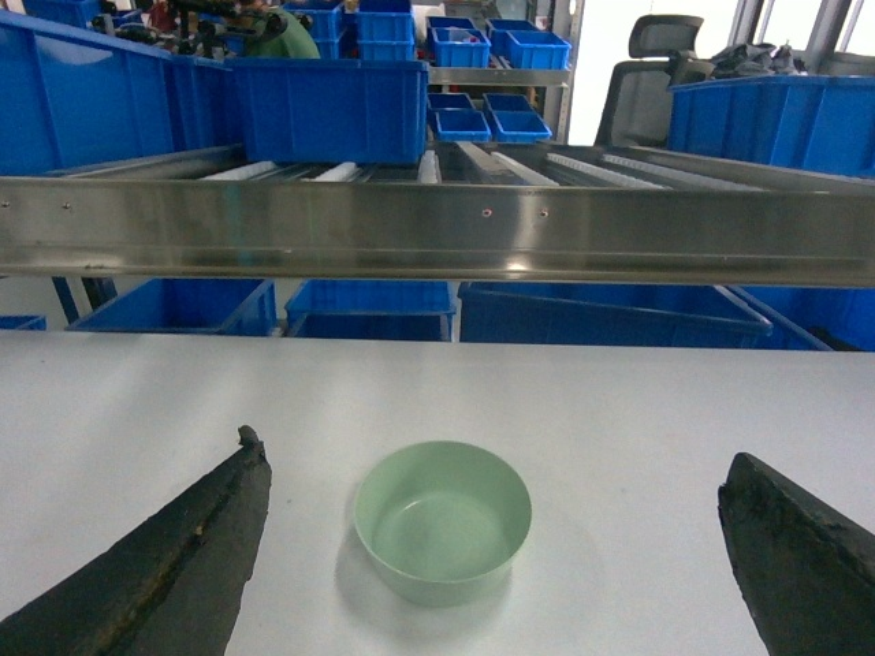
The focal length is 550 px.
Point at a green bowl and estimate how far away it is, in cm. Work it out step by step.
Pixel: (442, 509)
Edge pixels: (406, 447), (486, 591)
Span in the image = sqrt((486 - 406)**2 + (591 - 447)**2) = 165 px
Physical span ~ 11.6 cm
Depth = focal length * physical span / span in the image = 550 * 11.6 / 165 = 38.7 cm
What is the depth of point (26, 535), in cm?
38.5
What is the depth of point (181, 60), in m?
0.90
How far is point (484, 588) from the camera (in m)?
0.34
